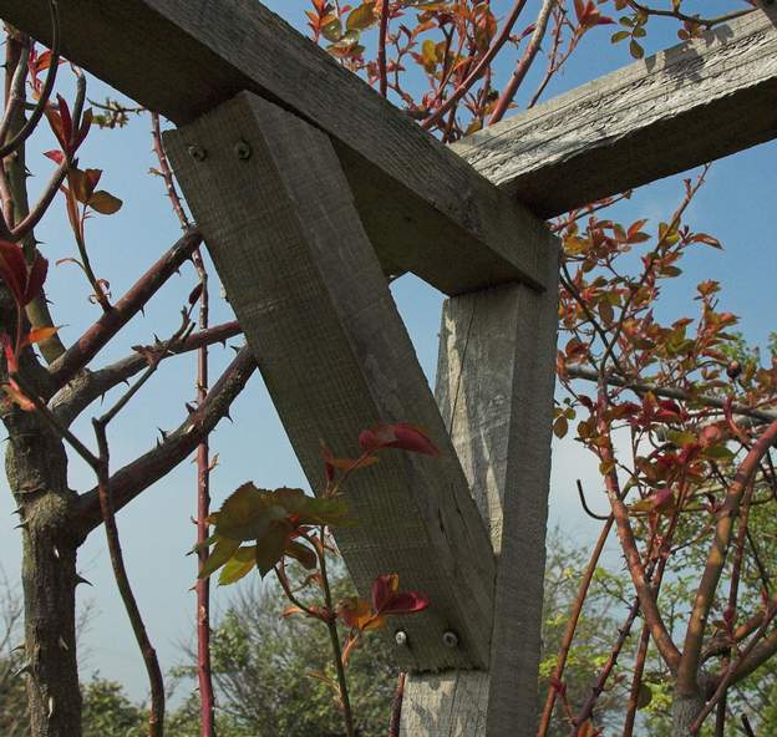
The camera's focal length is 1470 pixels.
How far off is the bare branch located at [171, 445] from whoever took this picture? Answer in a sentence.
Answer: In camera coordinates, the bare branch located at [171, 445] has a depth of 1.65 meters.
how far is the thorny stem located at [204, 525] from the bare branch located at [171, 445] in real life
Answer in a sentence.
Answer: Measured in 3D, the distance from the bare branch located at [171, 445] to the thorny stem located at [204, 525] is 0.23 meters.
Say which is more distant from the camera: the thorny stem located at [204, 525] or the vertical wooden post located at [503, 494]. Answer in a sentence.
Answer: Measured from the camera, the farther of the thorny stem located at [204, 525] and the vertical wooden post located at [503, 494] is the thorny stem.
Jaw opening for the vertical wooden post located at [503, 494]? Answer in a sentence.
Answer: The real-world width of the vertical wooden post located at [503, 494] is close to 0.07 meters.
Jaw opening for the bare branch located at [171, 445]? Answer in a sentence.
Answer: The estimated width of the bare branch located at [171, 445] is 0.03 meters.
